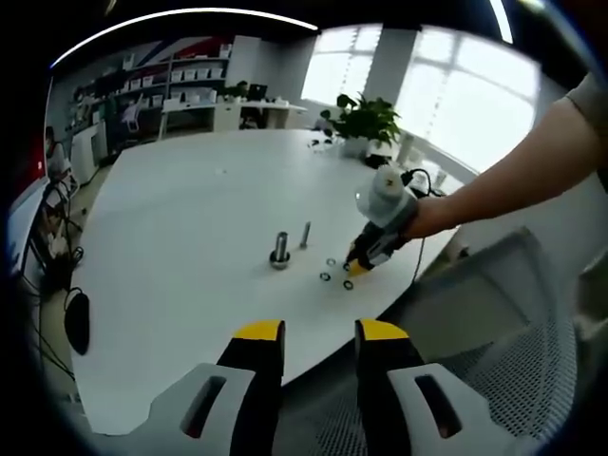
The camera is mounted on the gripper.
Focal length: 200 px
nearer the camera, the surface at <202, 319> or the surface at <293, 193>: the surface at <202, 319>
the surface at <431, 82> depth value: 1761 mm
the surface at <288, 401> depth: 183 mm
depth of the surface at <399, 112>: 2291 mm
viewer distance to the surface at <226, 248>: 351 mm
estimated depth of the surface at <180, 117>: 3411 mm
3D distance between the surface at <180, 117> and the surface at <293, 193>: 5035 mm
